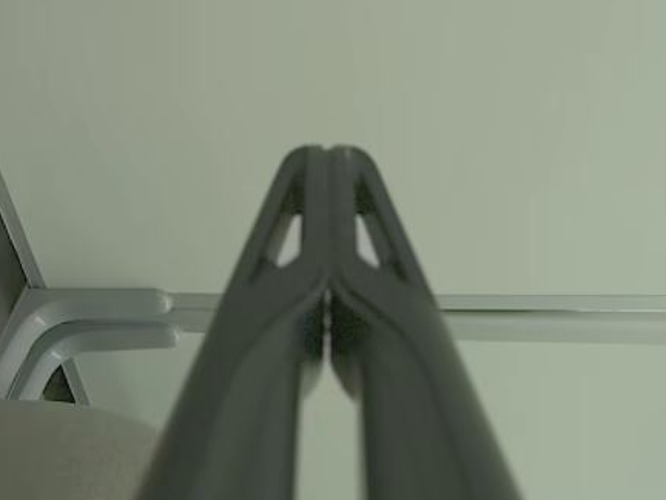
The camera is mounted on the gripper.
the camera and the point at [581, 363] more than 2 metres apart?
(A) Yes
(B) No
B
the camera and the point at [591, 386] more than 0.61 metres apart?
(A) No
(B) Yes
B
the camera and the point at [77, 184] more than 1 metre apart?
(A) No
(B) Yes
A
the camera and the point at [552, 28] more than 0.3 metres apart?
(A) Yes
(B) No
A
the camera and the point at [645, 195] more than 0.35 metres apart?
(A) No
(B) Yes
B
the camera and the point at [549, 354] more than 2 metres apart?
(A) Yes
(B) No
B
